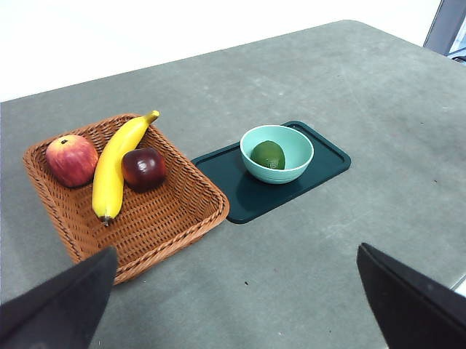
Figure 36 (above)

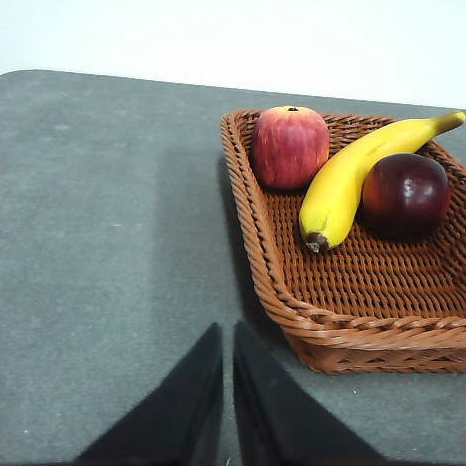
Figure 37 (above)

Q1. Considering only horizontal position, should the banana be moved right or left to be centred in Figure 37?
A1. left

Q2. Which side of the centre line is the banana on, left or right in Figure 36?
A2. left

